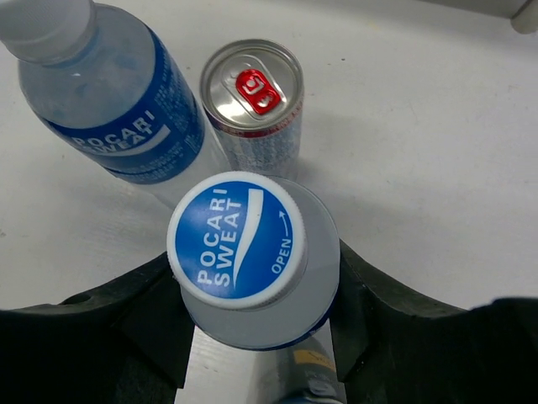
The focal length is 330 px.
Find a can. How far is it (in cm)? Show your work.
Pixel: (250, 82)
Endpoints: (203, 103), (301, 111)
Span in the image = √((301 - 203)² + (111 - 103)²) = 98 px
Real span ≈ 4.8 cm
Depth = focal length · real span / span in the image = 330 · 4.8 / 98 = 16.2 cm
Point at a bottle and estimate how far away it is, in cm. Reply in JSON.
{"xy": [103, 83], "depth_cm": 11.8}
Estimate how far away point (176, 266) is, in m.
0.067
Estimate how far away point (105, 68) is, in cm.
11.6
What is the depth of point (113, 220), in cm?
28.5
